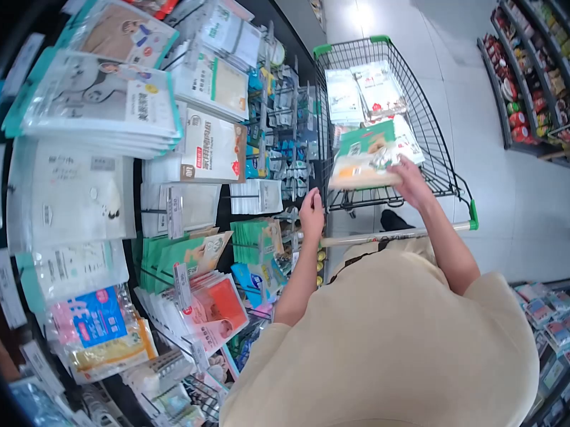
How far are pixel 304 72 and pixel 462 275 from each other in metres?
1.29

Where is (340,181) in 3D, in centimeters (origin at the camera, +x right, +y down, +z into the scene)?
(13.3, -7.8, 51.1)

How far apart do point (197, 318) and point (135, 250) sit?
0.29 m

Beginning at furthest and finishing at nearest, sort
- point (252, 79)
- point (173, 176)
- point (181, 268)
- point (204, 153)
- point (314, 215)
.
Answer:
point (252, 79), point (314, 215), point (204, 153), point (173, 176), point (181, 268)

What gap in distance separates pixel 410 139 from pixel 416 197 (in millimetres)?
530

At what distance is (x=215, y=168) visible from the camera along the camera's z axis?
0.57m

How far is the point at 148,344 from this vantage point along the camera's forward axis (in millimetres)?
448

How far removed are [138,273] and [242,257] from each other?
395 mm

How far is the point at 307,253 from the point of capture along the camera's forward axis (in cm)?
55.8

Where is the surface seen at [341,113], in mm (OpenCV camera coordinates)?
(254, -471, 922)

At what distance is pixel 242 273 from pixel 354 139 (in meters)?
0.64

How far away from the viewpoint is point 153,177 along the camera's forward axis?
477mm

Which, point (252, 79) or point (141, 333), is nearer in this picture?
point (141, 333)

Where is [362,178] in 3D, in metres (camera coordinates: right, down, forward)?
(0.182, -0.084, 0.488)

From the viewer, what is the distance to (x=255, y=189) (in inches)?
31.18

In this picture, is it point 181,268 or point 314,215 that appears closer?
point 181,268

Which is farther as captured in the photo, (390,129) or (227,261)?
(227,261)

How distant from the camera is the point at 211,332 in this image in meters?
0.58

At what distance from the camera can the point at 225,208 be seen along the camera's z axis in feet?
2.63

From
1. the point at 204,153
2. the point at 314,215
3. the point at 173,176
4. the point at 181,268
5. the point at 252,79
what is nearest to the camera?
the point at 181,268

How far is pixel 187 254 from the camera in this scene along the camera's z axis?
0.57m

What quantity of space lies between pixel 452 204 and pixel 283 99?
128.1cm

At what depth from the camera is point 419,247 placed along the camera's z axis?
469 millimetres
